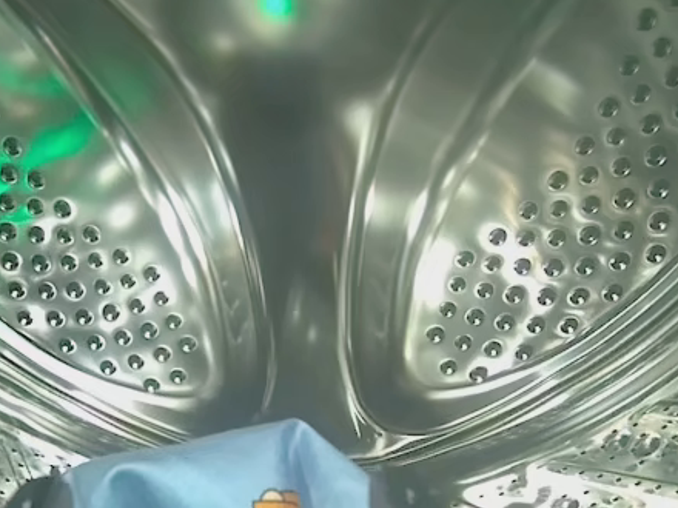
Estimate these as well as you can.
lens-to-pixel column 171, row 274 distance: 379 mm
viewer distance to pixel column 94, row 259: 380 mm
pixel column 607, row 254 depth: 381 mm
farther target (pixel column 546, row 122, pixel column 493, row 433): pixel column 493, row 433
